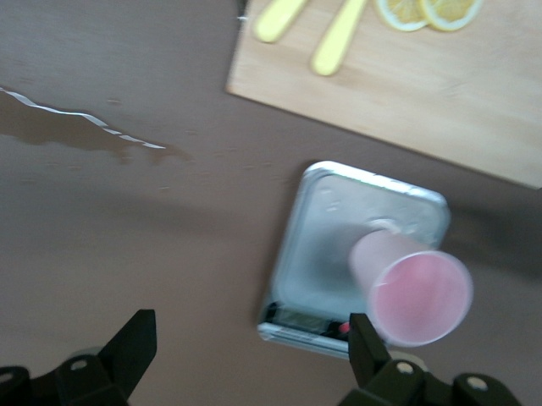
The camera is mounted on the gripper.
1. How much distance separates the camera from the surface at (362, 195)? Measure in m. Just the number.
0.306
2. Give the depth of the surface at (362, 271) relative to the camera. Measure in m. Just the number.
0.281
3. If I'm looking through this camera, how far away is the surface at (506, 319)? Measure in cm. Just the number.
38.5
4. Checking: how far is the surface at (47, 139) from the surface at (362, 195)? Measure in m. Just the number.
0.314
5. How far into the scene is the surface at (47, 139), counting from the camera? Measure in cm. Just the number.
32.5
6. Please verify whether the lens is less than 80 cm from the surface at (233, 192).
yep
